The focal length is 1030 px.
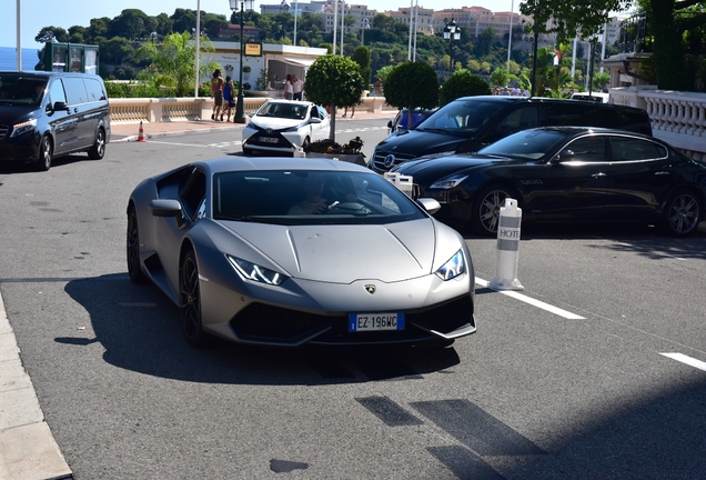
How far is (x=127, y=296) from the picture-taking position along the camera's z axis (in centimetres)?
900

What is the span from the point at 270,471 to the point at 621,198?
10425 mm

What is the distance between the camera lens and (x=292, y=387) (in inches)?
251

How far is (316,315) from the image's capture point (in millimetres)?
6527

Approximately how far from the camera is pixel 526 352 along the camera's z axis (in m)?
7.48

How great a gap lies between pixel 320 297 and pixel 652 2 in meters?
20.9

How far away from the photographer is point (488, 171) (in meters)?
13.5

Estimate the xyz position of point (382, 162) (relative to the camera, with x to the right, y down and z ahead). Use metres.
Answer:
(0.51, -1.33, 17.70)

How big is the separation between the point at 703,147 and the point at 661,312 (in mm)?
13909

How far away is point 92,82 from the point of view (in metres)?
22.7

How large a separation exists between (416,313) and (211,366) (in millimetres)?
1395

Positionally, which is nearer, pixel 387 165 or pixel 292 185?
pixel 292 185

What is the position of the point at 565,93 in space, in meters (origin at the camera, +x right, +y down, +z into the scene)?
(13.40, -9.20, 64.88)

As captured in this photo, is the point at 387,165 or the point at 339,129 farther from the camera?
the point at 339,129

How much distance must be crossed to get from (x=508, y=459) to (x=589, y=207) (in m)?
9.41

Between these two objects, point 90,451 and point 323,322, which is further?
point 323,322

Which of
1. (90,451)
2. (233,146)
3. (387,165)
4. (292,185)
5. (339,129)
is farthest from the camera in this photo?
(339,129)

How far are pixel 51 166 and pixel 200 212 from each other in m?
14.4

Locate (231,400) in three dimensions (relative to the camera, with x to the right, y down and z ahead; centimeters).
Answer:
(-72, 94, 606)

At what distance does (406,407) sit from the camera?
6.02m

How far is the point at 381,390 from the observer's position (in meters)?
6.34

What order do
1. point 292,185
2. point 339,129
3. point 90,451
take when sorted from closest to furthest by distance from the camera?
1. point 90,451
2. point 292,185
3. point 339,129

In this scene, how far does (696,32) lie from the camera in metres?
28.4
